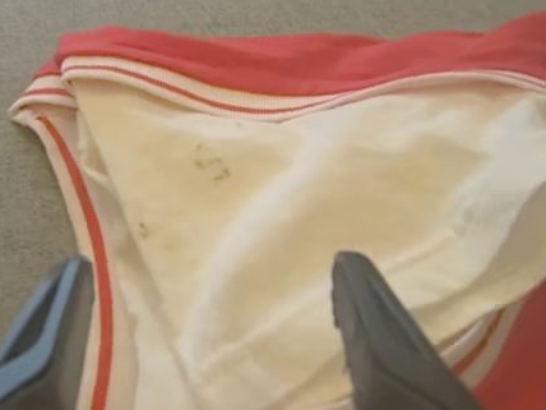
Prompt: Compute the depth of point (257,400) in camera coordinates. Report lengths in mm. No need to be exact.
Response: 137

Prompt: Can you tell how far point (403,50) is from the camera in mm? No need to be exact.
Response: 232

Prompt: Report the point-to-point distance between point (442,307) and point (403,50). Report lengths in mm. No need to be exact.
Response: 115

